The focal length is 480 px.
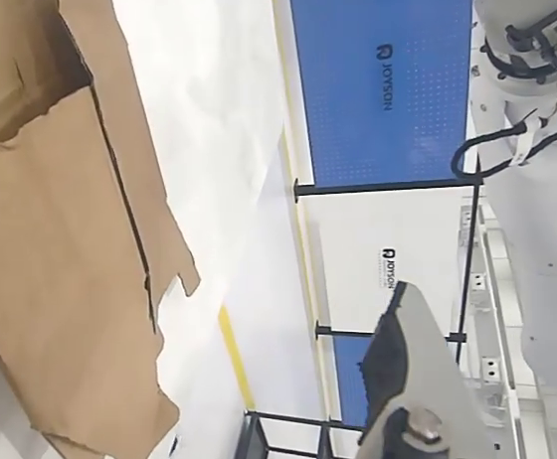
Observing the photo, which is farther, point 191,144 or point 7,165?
point 191,144

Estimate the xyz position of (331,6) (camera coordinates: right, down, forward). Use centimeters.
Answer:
(28.8, -125.7, 290.8)

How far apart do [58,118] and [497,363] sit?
6.104m

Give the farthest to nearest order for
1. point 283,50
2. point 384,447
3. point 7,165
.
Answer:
point 283,50, point 7,165, point 384,447

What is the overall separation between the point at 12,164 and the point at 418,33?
308.8 centimetres

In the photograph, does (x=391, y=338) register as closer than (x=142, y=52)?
Yes

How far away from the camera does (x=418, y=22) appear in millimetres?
2869

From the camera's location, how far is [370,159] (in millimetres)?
3454

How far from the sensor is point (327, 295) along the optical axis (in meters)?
4.100

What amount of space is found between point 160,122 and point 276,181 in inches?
119.52

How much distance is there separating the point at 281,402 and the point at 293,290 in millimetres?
804

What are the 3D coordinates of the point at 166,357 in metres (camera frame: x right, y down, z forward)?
(-0.064, 0.074, 0.269)

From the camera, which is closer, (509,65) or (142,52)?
(142,52)

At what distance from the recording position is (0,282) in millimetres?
110

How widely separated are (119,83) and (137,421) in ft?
0.425

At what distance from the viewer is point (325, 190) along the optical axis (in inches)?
143.75

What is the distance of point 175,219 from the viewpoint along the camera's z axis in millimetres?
281

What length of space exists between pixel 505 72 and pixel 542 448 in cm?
605.3

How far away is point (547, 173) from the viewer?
411 millimetres

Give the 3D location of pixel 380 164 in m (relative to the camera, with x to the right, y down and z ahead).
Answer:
(0.658, -0.427, 3.458)

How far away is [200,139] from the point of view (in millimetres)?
326

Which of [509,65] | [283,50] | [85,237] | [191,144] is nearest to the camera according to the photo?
[85,237]

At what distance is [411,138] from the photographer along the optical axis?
3301 mm
